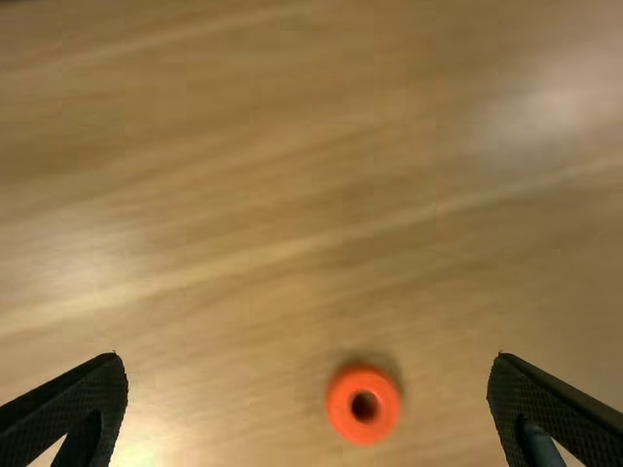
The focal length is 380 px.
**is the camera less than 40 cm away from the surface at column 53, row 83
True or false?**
true

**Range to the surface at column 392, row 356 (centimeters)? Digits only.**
23.1

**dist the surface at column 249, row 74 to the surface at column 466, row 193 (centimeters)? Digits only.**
17.1

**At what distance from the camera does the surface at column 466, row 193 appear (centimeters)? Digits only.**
25.3

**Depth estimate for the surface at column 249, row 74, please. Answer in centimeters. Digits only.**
26.6

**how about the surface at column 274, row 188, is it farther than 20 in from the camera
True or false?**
false

